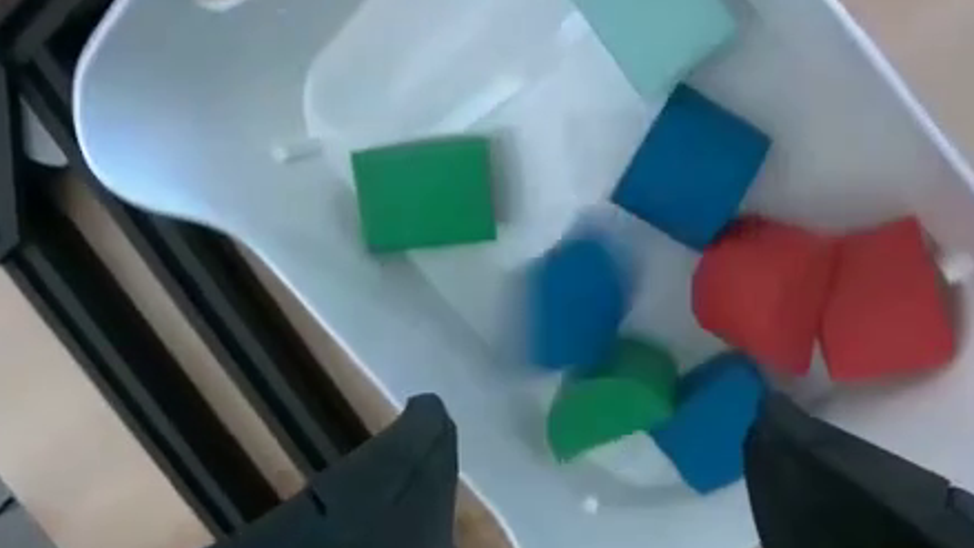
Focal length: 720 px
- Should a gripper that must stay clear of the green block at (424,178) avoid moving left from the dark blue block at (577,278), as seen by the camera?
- Yes.
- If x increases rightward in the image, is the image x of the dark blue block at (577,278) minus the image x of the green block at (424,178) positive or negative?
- Positive.
